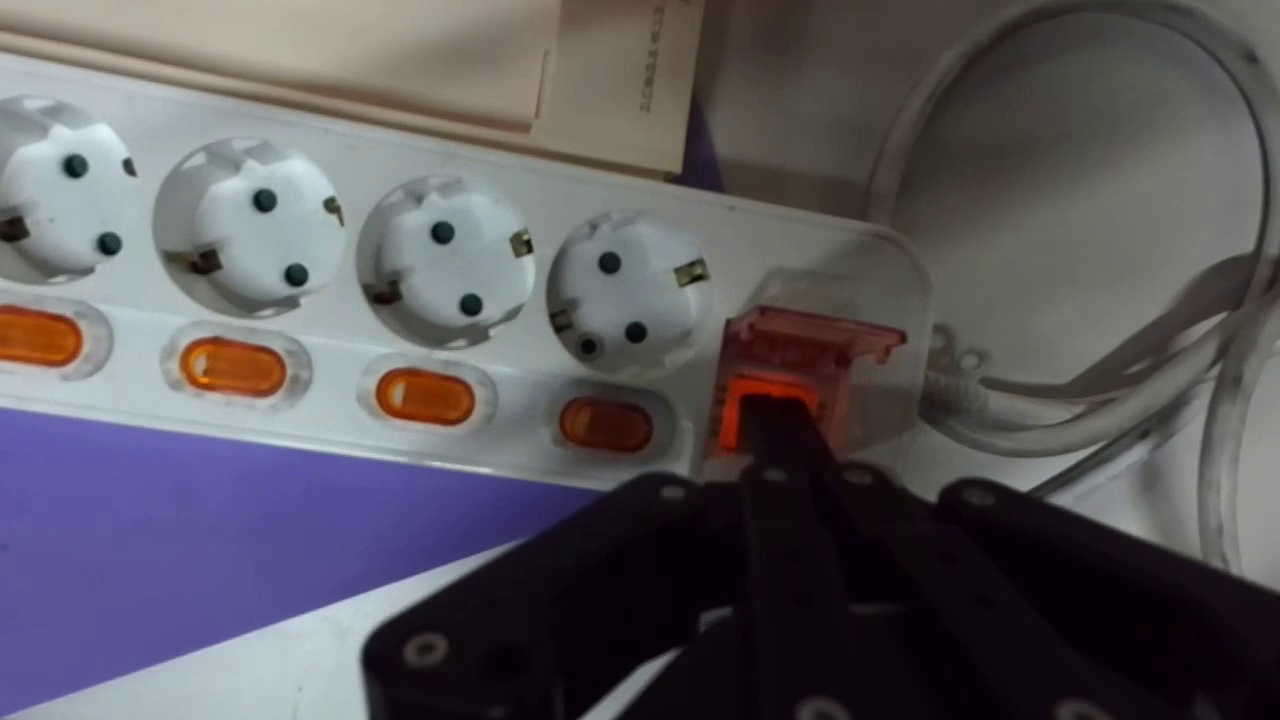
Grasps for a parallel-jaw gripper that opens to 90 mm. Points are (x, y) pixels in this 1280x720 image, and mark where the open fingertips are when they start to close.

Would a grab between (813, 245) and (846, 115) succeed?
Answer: No

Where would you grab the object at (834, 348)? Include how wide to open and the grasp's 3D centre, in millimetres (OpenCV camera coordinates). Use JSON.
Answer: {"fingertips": [[793, 392], [826, 266]], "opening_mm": 30, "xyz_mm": [38, -8, 171]}

